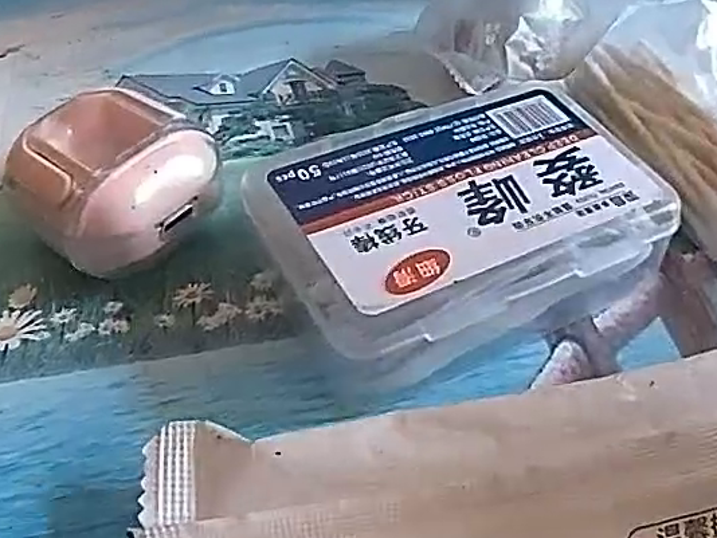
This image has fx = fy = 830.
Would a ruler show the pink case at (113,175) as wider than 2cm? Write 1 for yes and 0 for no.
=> 1
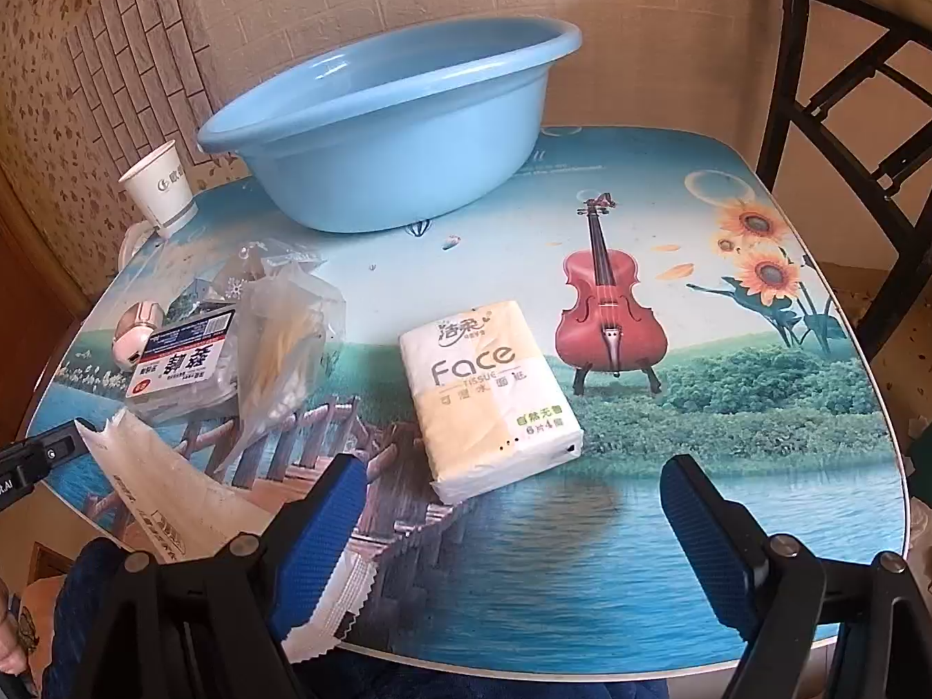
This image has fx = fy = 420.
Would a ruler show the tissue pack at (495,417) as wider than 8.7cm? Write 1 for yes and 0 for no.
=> 0
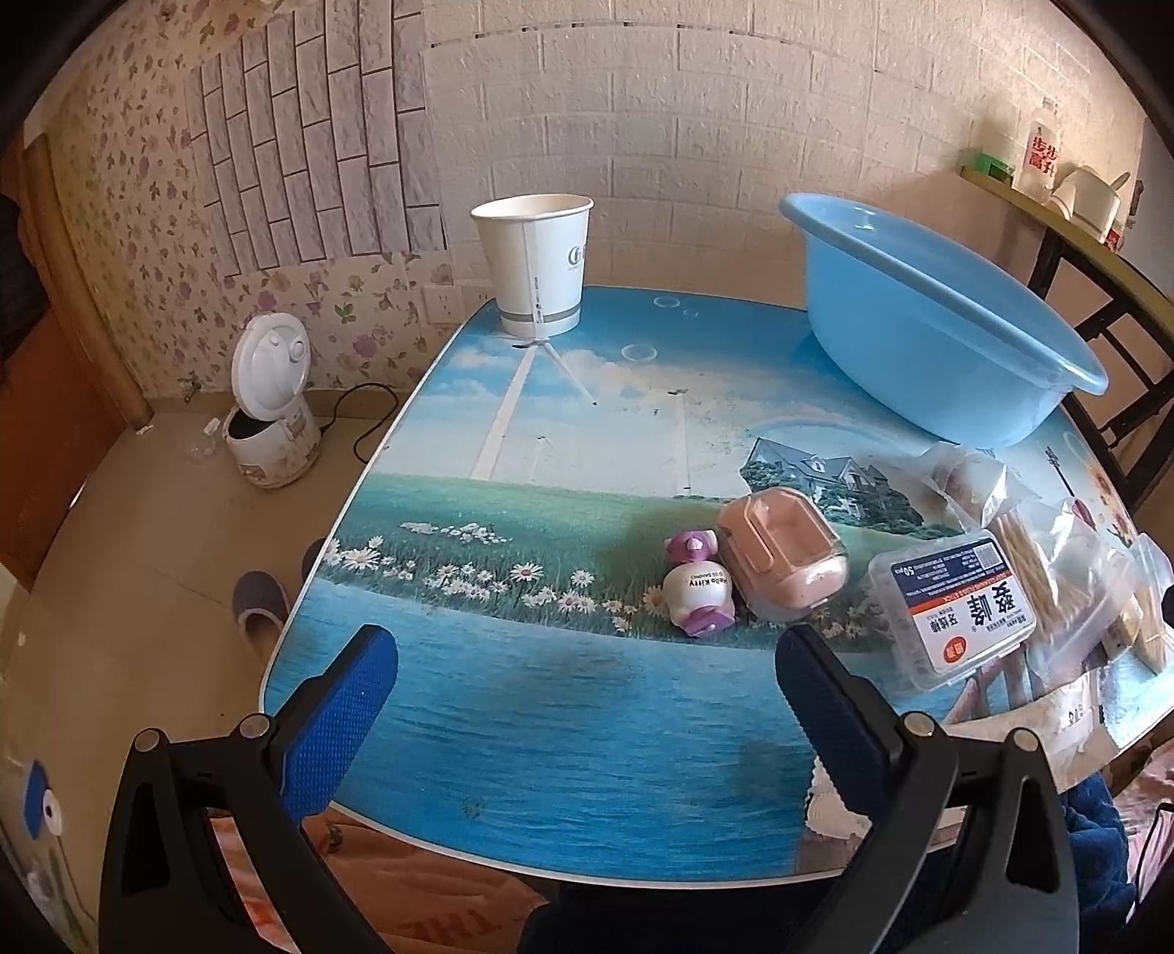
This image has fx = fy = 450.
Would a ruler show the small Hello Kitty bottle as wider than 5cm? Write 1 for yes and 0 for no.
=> 0
